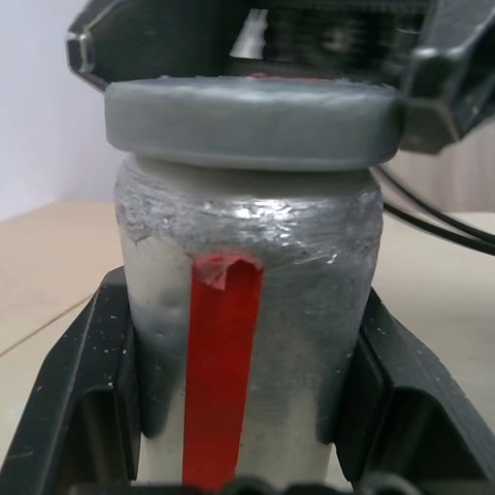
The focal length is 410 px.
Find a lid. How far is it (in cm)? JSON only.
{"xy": [254, 119], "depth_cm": 5.2}
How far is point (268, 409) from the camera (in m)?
0.065
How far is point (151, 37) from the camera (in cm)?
7.5
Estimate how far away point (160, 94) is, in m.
0.054
